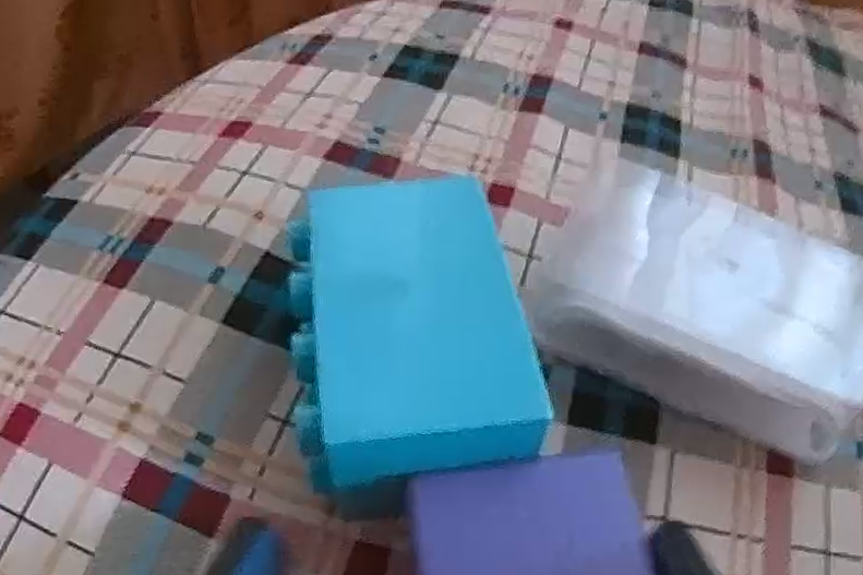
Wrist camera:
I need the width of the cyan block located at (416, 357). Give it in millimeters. 42 millimeters, roughly.
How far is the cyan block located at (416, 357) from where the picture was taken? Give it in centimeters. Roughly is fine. About 11 centimeters from the camera.
